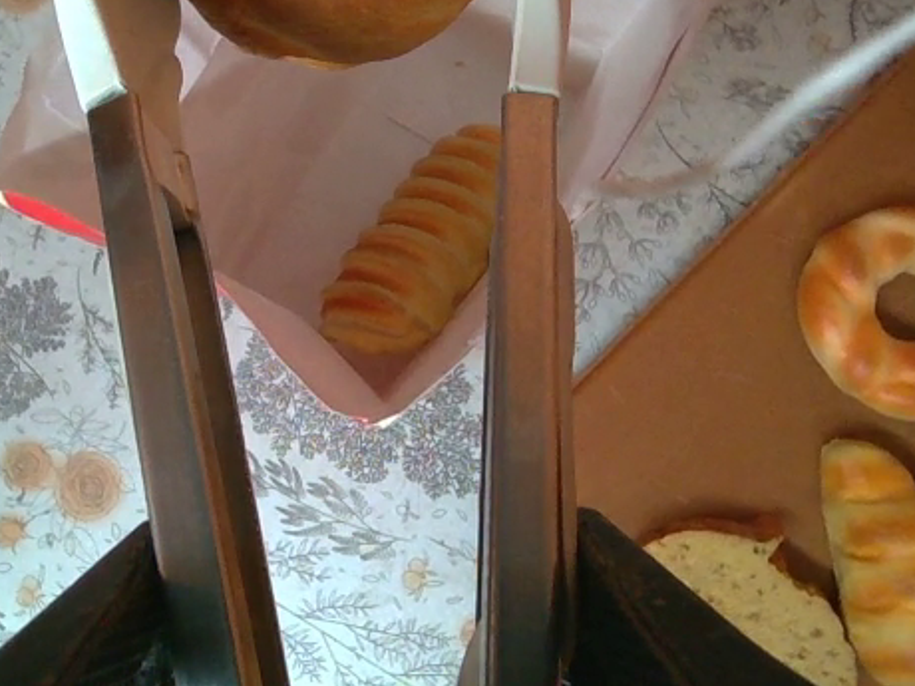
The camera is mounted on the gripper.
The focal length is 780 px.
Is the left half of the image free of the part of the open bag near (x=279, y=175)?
no
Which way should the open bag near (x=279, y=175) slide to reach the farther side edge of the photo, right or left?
right
